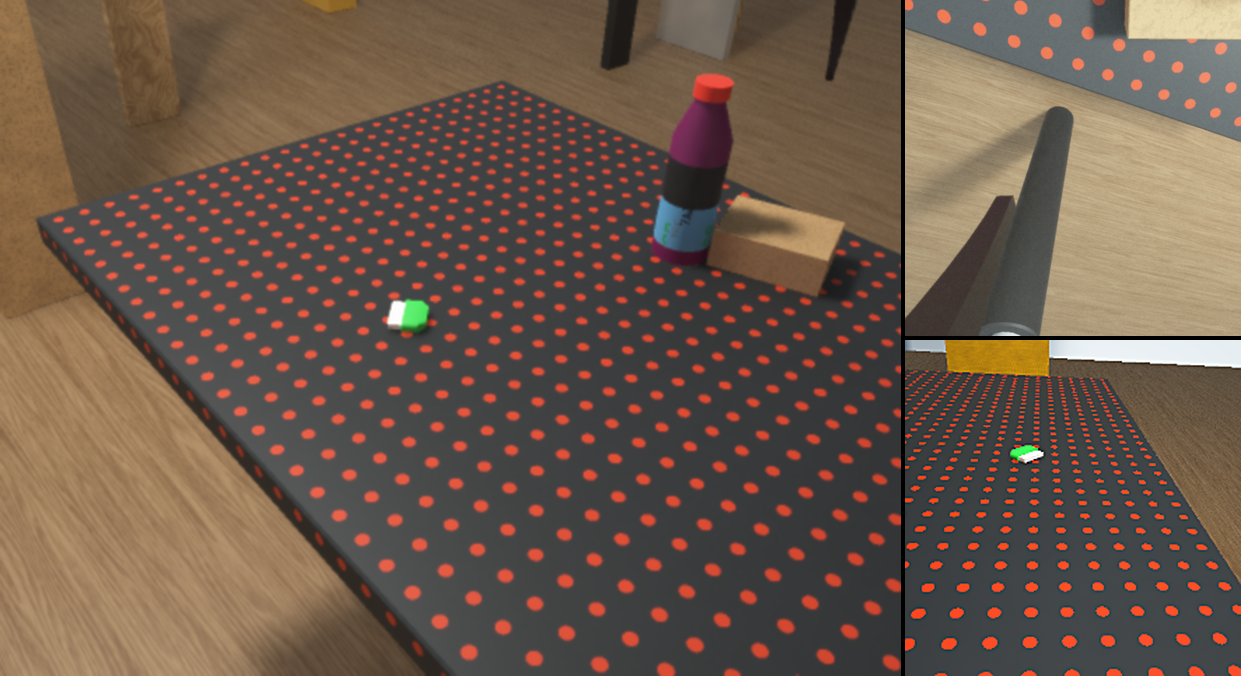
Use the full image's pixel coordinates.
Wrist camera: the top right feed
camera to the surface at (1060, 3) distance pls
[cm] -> 22.7 cm.
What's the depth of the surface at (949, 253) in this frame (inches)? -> 56.8 in.
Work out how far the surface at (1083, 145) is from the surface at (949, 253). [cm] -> 79.2 cm.
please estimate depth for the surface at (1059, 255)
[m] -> 1.410 m.
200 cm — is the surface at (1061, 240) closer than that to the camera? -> Yes.
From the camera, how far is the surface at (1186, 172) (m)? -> 1.097 m.
